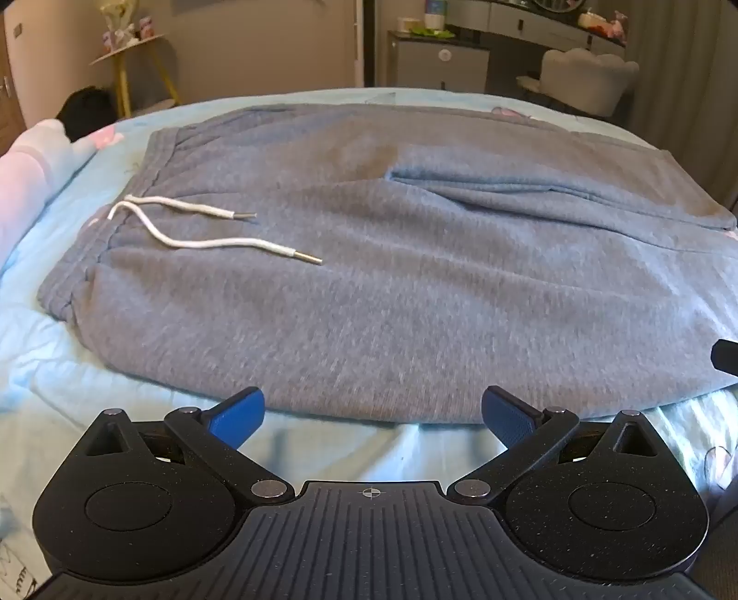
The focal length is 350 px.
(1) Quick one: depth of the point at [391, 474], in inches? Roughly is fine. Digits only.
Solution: 7
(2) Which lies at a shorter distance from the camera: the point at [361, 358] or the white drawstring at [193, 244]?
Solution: point at [361, 358]
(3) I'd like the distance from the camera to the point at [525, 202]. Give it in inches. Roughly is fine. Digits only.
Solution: 12
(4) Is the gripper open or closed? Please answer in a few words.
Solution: The gripper is open
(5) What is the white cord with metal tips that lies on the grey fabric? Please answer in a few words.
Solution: A drawstring
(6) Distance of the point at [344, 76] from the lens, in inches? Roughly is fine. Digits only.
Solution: 59
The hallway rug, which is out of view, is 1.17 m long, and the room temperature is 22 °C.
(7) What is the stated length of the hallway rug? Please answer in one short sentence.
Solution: The hallway rug is stated to be 1.17 m long.
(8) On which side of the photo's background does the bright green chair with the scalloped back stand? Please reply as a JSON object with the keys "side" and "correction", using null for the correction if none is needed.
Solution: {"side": "right", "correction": "The chair with the scalloped back is pale beige, not bright green."}
